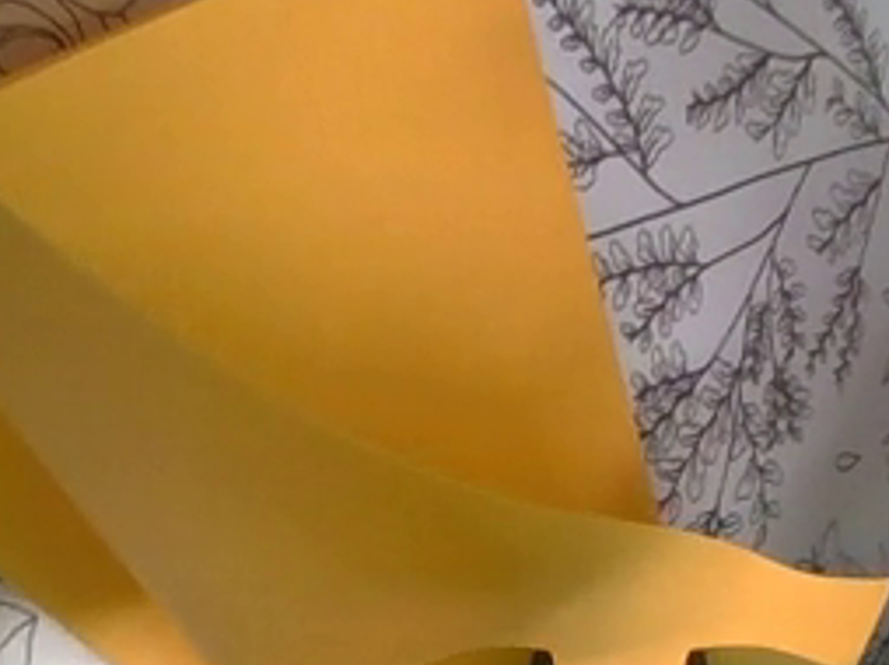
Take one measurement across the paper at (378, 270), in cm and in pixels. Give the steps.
True span ≈ 6.7 cm
Edge pixels: (92, 643), (537, 63)
Apparent span = √((537 - 92)² + (643 - 63)²) = 731 px
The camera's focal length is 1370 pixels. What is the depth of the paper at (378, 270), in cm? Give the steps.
Distance from the camera = focal length · true span / apparent span = 1370 · 6.7 / 731 = 12.6 cm
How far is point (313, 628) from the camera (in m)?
0.119
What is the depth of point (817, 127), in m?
0.179
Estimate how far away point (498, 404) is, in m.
0.137
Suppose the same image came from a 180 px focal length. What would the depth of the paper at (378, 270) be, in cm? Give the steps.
Distance from the camera = focal length · true span / apparent span = 180 · 6.7 / 731 = 1.6 cm
